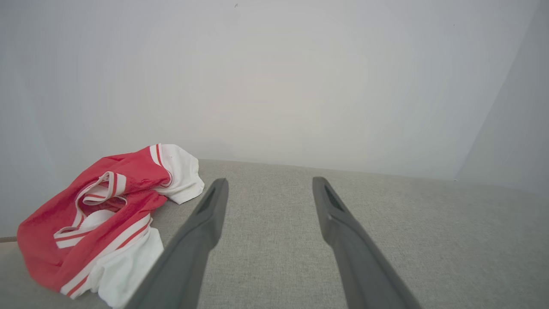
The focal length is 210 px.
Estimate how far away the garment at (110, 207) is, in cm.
26.0
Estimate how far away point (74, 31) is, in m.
0.442
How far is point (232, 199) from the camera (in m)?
0.331
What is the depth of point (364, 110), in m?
0.593
